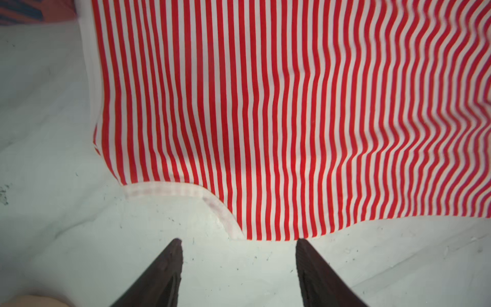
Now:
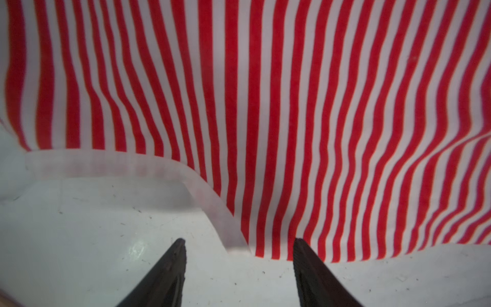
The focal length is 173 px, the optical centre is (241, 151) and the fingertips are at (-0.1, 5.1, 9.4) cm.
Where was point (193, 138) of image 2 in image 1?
[207, 172]
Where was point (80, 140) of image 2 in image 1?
[149, 177]
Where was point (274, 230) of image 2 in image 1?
[259, 221]
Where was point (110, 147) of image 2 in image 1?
[162, 180]
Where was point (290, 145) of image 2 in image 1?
[257, 169]
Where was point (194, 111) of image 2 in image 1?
[208, 159]
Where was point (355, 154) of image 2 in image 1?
[295, 171]
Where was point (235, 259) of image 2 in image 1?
[236, 245]
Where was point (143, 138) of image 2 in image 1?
[178, 173]
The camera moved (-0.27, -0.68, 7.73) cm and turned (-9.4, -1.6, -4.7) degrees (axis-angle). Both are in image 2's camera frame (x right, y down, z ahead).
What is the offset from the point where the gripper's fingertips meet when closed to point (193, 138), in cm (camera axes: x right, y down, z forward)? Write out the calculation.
Same point in image 1: (207, 172)
Lens distortion: small
With the camera's turn undone = (207, 172) rotated by (9.4, 1.6, 4.7) degrees = (212, 141)
Shift in x = 212 − 193 = 19 px
Pixels from centre = 212 − 241 = -29 px
Depth = (focal length × move right − pixels from centre × move ahead) / shift = (173 × (-0.27) − (-29) × 7.73) / 19 = (-46.71 − (-224.17)) / 19 = 177.46 / 19 = 9.3 cm
Right of the camera = (x − centre x) × depth / focal length = (193 − 241) × 9.3 / 173 = -2.6 cm
Down from the camera = (y − centre y) × depth / focal length = (138 − 151) × 9.3 / 173 = -0.7 cm
From the fingertips = (right, down, depth) − fingertips = (-2.6, -0.7, 9.3) − (-0.1, 5.1, 9.4) = (-2.5, -5.8, -0.1) cm
Would the fingertips close on that exact spot? no
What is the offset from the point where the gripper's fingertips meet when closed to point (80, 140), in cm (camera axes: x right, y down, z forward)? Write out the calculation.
Same point in image 1: (149, 177)
Lens distortion: small
With the camera's turn undone = (149, 177) rotated by (9.4, 1.6, 4.7) degrees = (155, 141)
Shift in x = 155 − 80 = 75 px
Pixels from centre = 155 − 241 = -86 px
Depth = (focal length × move right − pixels from centre × move ahead) / shift = (173 × (-0.27) − (-86) × 7.73) / 75 = (-46.71 − (-664.78)) / 75 = 618.07 / 75 = 8.2 cm
Right of the camera = (x − centre x) × depth / focal length = (80 − 241) × 8.2 / 173 = -7.6 cm
Down from the camera = (y − centre y) × depth / focal length = (140 − 151) × 8.2 / 173 = -0.5 cm
From the fingertips = (right, down, depth) − fingertips = (-7.6, -0.5, 8.2) − (-0.1, 5.1, 9.4) = (-7.5, -5.6, -1.2) cm
Would the fingertips close on that exact spot? no
